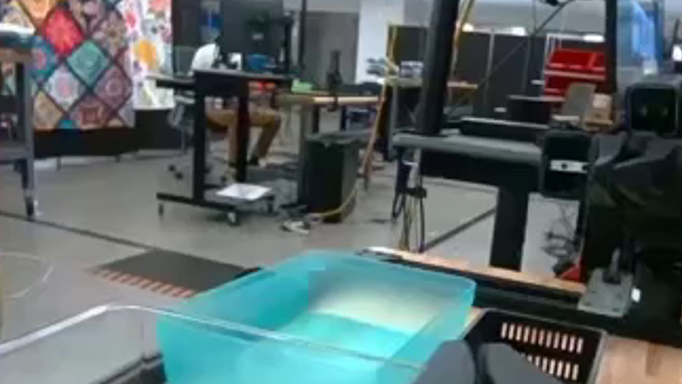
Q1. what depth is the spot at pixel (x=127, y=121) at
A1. approx. 646.1 centimeters

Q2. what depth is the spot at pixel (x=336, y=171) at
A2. approx. 487.6 centimeters

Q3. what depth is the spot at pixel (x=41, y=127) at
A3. approx. 593.6 centimeters

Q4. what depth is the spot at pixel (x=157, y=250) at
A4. approx. 394.3 centimeters

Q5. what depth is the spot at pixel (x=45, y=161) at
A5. approx. 596.7 centimeters

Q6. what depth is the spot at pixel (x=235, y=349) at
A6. approx. 48.8 centimeters

